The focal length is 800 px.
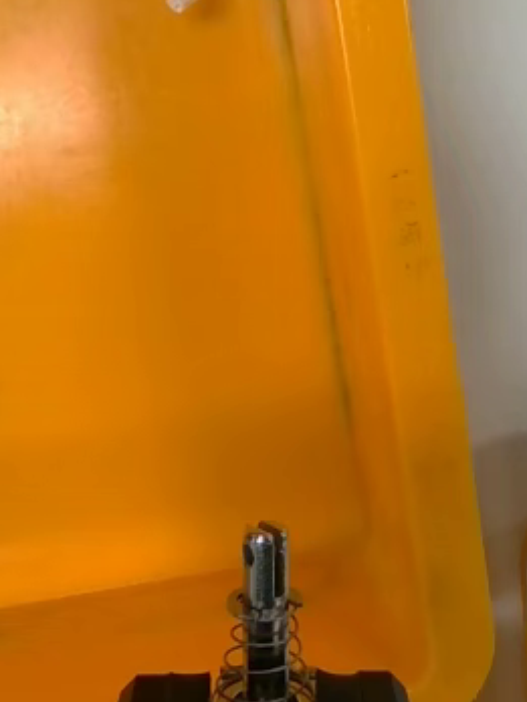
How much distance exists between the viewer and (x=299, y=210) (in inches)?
9.14

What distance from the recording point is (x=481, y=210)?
236 millimetres

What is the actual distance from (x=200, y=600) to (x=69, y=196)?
13.2 cm

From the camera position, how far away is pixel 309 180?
23.0 cm

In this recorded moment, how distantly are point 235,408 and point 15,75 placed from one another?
0.116 metres

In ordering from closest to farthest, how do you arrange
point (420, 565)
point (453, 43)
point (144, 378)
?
1. point (420, 565)
2. point (453, 43)
3. point (144, 378)

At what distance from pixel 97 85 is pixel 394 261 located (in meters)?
0.106

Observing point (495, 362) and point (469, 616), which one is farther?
point (495, 362)

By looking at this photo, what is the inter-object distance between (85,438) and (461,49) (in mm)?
162

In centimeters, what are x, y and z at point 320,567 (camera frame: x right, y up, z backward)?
(1.8, -7.0, -26.0)

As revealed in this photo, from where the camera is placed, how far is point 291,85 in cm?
22.3

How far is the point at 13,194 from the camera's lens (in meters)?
0.228

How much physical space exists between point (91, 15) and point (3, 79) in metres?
0.031

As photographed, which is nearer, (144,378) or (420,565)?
(420,565)

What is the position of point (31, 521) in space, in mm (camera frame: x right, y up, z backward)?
(-74, -54, -256)

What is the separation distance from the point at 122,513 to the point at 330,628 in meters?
0.075

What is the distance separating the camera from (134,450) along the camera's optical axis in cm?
25.1

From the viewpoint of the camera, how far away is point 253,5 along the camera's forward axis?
0.216 meters

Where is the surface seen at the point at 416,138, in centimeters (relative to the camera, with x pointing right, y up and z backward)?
(3.2, 4.4, -16.4)

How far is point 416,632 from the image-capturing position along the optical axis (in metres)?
0.200

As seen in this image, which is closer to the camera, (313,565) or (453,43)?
(453,43)

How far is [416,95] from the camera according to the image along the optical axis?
16.1 centimetres

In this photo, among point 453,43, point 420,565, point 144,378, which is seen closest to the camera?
point 420,565
